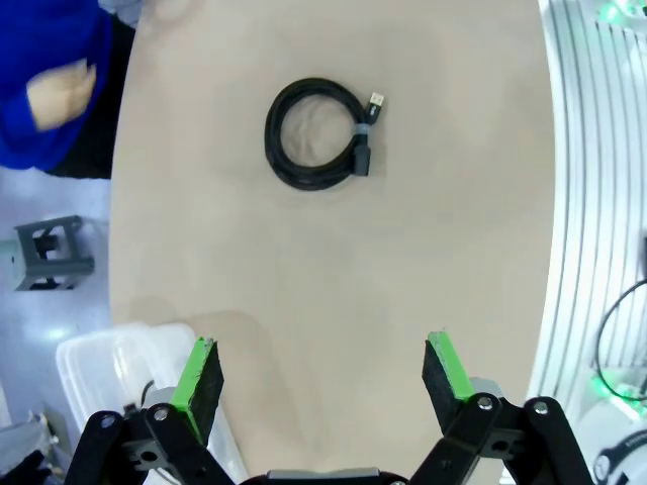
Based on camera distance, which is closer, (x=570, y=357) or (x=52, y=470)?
(x=570, y=357)

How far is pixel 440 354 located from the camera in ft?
0.398

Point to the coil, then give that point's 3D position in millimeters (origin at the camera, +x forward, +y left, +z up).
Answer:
[315, 133], at (409, 8, 133)

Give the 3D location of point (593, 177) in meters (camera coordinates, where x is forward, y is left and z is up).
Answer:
(0.448, -0.418, 0.111)

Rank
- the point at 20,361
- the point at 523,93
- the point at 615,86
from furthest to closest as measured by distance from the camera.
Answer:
1. the point at 20,361
2. the point at 615,86
3. the point at 523,93

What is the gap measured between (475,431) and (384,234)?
0.320 meters

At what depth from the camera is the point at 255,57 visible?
0.423 meters

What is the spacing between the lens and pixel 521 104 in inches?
13.60

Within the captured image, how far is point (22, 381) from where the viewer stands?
2.062 m

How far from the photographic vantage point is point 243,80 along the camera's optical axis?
429mm

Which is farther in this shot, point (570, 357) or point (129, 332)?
point (570, 357)

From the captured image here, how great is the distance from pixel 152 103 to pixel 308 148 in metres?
0.260

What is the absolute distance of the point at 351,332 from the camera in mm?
411

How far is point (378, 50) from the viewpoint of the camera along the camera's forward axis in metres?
0.383

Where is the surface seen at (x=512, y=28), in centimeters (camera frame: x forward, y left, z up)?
(33.8, -22.5, 26.2)

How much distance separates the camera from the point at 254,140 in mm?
429

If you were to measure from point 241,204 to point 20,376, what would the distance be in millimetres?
3016

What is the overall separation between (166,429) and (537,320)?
1.283 ft
